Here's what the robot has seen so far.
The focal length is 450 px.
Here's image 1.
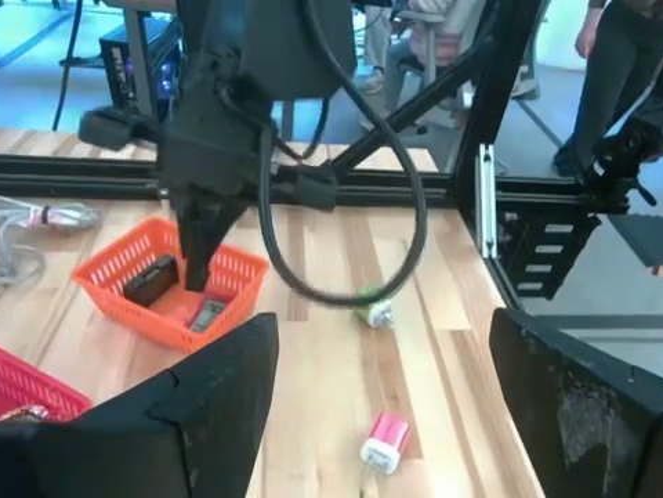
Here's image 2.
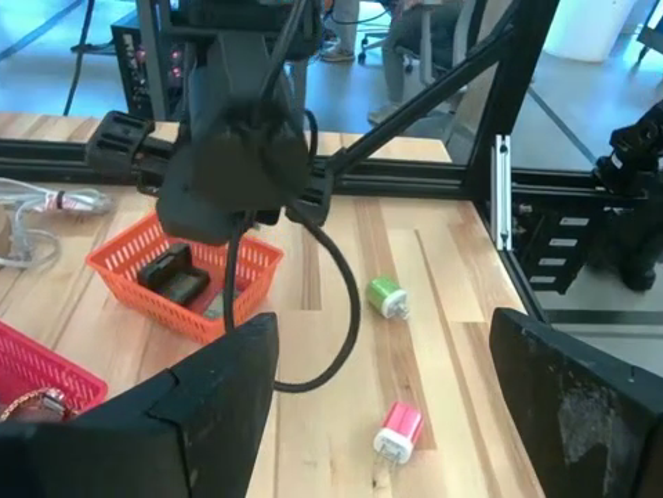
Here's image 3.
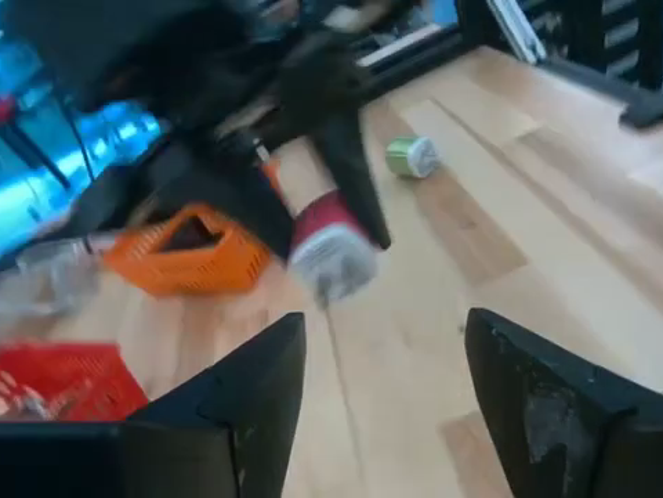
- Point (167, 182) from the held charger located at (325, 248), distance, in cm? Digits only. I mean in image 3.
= 7.1
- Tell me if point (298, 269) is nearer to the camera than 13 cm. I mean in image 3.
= No.
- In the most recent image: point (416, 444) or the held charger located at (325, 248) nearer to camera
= held charger located at (325, 248)
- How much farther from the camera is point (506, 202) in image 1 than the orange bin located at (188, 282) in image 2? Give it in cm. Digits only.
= 20.1
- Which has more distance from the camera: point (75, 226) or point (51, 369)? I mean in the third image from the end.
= point (75, 226)
